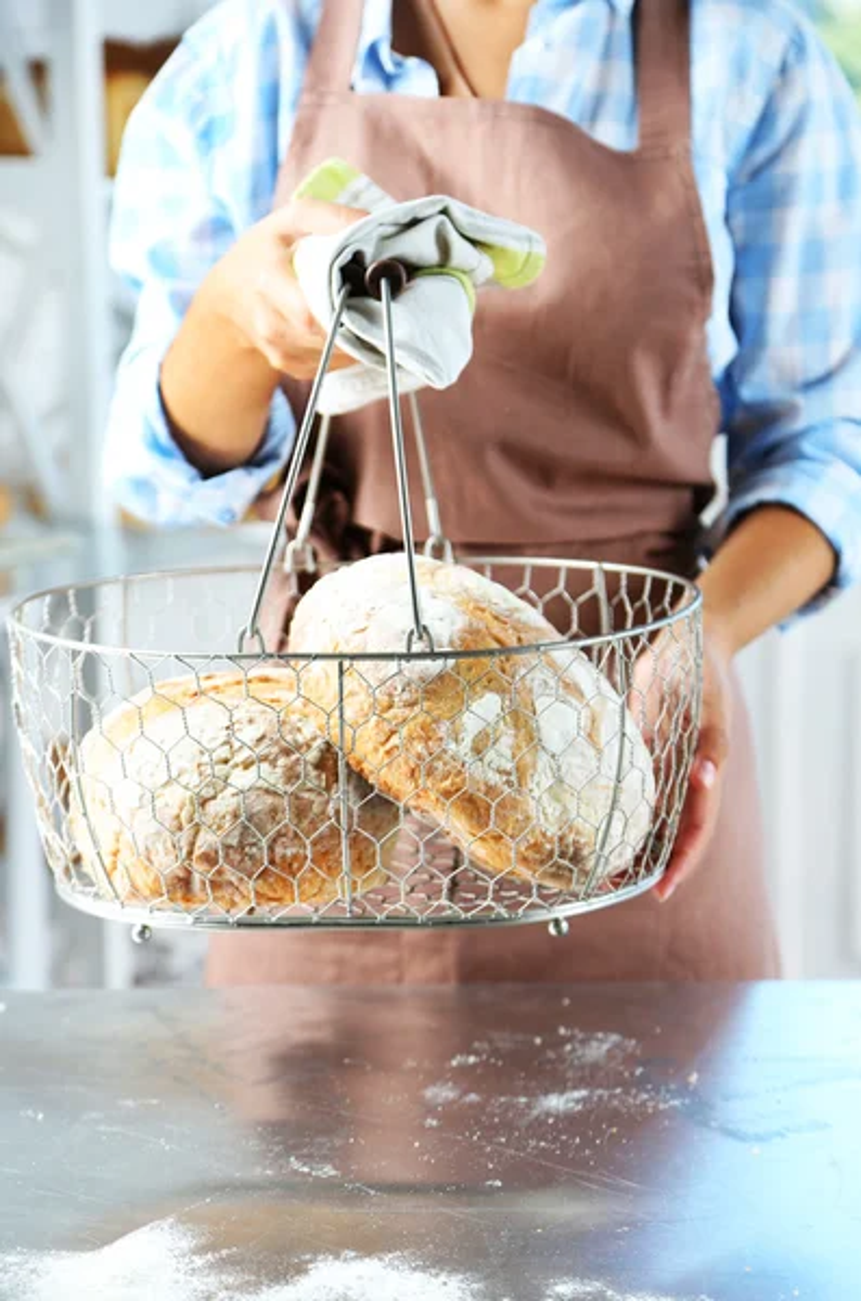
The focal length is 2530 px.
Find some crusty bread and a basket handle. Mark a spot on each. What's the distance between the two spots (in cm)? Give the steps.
Crusty bread: pixel (478, 720), depth: about 135.9 cm
Basket handle: pixel (384, 293), depth: about 131.2 cm
Gap across the image: about 22.8 cm
Depth gap = 135.9 - 131.2 = 4.7 cm
Distance = sqrt(gap across the image^2 + depth gap^2) = sqrt(22.8^2 + 4.7^2) = 23.3 cm
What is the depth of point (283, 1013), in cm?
174.5
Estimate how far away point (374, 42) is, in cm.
195.3
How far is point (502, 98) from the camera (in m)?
2.00
